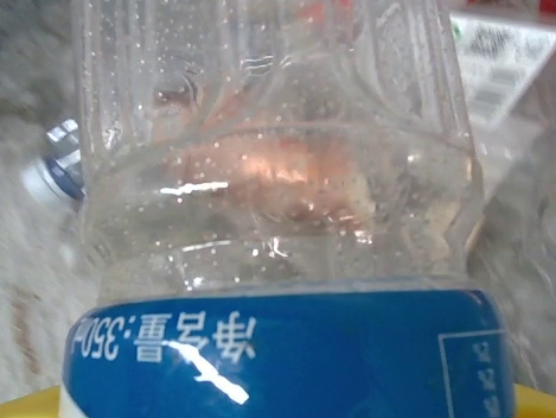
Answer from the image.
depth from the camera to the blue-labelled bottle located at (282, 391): 34 mm
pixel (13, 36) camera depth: 587 mm
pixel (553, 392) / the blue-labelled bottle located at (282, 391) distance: 180 mm
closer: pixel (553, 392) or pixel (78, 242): pixel (553, 392)
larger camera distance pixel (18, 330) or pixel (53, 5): pixel (53, 5)
